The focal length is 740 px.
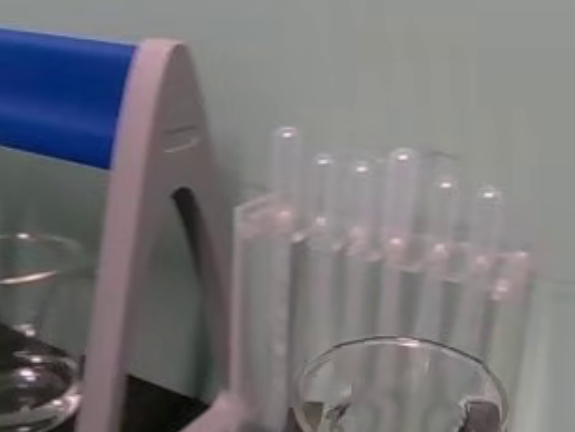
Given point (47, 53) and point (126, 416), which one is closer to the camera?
point (47, 53)

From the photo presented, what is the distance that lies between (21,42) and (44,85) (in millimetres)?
33

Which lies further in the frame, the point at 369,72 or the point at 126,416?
the point at 126,416

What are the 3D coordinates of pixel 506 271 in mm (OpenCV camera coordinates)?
(107, 27, 353)

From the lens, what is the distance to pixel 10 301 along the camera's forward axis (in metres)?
0.48

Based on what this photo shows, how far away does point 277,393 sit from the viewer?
0.47 m

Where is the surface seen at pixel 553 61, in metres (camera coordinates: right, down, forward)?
(0.135, -0.079, 0.363)

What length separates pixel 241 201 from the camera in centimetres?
49.8

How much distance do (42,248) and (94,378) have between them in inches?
6.78

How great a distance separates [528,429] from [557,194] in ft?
0.47

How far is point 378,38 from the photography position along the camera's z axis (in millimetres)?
413

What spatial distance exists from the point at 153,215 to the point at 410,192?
0.14 m

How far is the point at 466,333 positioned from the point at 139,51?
9.49 inches

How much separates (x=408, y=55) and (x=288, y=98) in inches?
3.37

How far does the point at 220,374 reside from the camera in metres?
0.52

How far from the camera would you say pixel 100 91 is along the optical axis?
16.06 inches

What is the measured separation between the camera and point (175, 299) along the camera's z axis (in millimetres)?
555

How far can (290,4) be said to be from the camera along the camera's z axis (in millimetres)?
439

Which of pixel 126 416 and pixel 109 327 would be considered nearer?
pixel 109 327

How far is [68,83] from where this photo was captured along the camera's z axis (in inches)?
16.48

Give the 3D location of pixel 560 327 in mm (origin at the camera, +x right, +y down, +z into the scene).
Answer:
(151, 62, 396)
